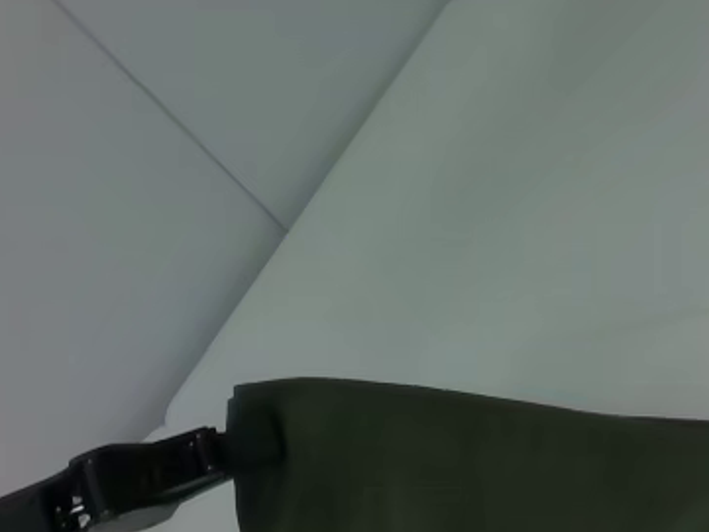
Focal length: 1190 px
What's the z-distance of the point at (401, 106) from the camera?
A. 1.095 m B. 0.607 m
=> A
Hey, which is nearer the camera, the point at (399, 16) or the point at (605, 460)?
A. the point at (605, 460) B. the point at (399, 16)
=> A
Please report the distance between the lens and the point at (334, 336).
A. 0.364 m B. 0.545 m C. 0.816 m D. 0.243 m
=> C
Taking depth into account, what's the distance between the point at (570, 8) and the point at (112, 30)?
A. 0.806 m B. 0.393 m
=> B
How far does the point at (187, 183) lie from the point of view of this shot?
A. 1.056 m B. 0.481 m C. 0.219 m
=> A
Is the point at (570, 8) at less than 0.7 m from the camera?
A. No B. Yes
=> A
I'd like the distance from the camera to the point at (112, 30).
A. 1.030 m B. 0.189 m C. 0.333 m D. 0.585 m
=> A
